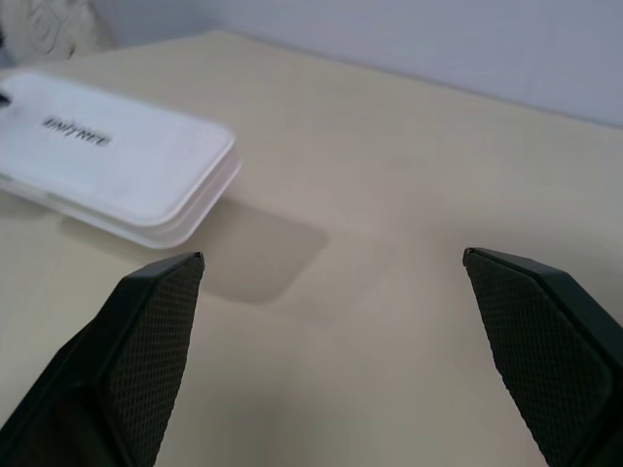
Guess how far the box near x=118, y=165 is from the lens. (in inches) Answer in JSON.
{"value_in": 8.9}

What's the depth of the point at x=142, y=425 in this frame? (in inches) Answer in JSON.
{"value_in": 2.6}

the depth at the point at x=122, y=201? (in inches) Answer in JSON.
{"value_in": 8.3}

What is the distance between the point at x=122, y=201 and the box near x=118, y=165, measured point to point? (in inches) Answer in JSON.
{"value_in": 1.1}

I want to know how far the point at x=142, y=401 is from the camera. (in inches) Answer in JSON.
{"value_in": 2.6}

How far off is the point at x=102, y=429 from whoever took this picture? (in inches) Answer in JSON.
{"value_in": 2.3}

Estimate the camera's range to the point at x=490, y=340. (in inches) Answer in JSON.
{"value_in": 3.5}

